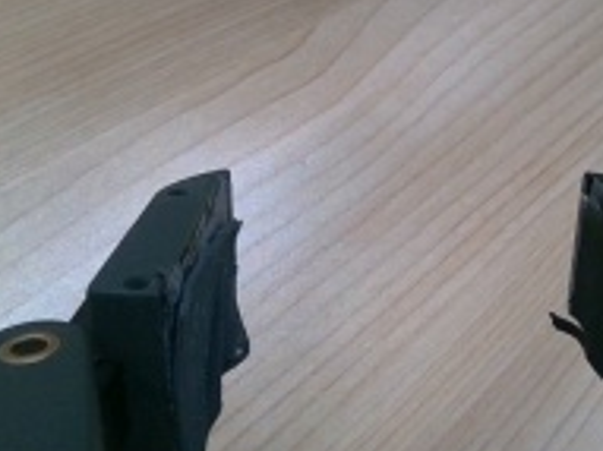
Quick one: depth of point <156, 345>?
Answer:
Somewhere near 73 mm.
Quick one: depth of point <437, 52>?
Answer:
Somewhere near 195 mm.
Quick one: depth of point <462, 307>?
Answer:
Somewhere near 168 mm.
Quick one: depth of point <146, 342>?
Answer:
Somewhere near 73 mm.
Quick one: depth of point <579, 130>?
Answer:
Somewhere near 195 mm.
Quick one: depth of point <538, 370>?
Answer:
Somewhere near 166 mm.
